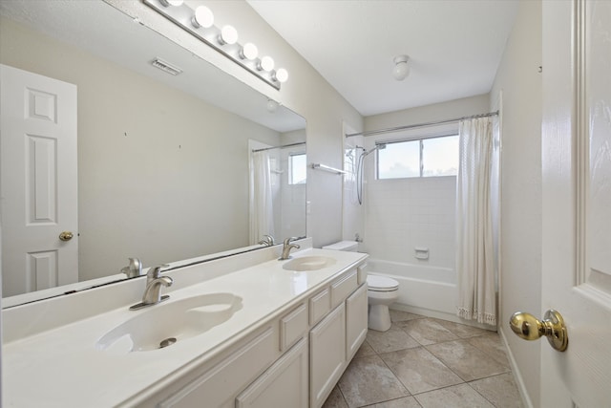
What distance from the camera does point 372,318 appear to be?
94.1 inches

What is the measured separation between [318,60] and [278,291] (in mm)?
1936

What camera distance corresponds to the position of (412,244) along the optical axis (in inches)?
125

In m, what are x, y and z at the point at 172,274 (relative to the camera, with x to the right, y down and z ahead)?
(-0.58, 0.31, 1.11)

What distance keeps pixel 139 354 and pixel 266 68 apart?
1.62m

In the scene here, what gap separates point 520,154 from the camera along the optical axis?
154cm

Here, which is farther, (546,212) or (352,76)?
(352,76)

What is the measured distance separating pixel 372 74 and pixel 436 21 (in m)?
0.71

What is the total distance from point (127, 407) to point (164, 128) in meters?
1.01

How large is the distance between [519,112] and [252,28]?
174 cm

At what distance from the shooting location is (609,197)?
1.15ft

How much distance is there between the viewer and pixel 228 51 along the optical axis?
4.73ft

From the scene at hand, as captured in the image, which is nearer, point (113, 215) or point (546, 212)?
point (546, 212)

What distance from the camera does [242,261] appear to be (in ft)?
4.81

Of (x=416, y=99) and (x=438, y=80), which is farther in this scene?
(x=416, y=99)

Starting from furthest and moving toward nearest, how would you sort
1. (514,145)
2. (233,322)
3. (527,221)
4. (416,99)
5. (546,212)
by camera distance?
(416,99), (514,145), (527,221), (233,322), (546,212)

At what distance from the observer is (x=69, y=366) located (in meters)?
0.61

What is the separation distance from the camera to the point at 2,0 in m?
0.73

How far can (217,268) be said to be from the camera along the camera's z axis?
4.28 ft

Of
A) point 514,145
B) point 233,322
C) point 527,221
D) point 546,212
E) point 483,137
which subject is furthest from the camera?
point 483,137

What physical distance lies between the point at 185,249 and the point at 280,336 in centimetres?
61

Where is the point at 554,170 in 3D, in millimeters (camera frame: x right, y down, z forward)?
(488, -66, 498)

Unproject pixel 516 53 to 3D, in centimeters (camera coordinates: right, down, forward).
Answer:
(136, -97, 164)
